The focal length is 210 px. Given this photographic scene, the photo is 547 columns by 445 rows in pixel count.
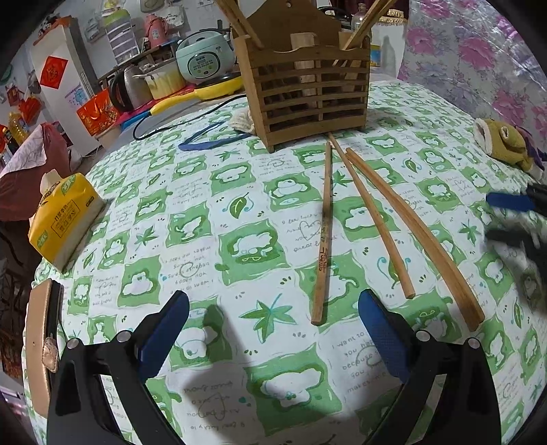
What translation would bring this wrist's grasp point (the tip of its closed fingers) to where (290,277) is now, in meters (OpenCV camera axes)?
(0.010, -0.007, 0.003)

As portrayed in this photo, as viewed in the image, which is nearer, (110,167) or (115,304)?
(115,304)

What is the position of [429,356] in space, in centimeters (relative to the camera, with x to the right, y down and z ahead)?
(5.7, 4.5, 5.1)

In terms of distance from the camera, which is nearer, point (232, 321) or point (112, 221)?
point (232, 321)

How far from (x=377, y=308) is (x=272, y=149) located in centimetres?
20.0

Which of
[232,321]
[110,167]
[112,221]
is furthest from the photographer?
[110,167]

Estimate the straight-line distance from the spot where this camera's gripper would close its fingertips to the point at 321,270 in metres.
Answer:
0.03

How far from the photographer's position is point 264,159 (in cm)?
21.9

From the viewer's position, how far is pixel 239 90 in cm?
47.4

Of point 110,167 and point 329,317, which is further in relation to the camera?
point 110,167

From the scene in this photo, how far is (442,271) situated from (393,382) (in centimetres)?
8.5

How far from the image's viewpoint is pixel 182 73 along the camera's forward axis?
0.57 meters

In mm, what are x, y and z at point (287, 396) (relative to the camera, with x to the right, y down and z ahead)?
(7, 88, 88)

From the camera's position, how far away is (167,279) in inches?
5.59

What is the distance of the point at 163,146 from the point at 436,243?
38.6 centimetres

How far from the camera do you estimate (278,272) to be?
0.14 metres

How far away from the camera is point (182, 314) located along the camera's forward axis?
0.10 m

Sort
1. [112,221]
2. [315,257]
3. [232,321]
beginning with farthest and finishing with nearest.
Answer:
1. [112,221]
2. [315,257]
3. [232,321]

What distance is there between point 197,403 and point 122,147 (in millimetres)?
539

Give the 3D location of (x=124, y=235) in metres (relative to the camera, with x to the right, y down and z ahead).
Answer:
(-0.157, 0.002, 0.179)

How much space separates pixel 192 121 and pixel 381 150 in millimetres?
340

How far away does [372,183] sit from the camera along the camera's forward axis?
0.582 feet

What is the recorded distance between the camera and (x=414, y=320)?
0.10 meters

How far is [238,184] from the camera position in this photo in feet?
0.65

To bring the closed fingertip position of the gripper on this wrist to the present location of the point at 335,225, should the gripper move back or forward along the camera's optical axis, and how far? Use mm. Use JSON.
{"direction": "forward", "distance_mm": 23}

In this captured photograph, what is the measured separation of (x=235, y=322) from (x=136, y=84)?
0.97m

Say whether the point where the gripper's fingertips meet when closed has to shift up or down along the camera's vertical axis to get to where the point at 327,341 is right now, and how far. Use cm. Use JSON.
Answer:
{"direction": "down", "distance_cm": 2.6}
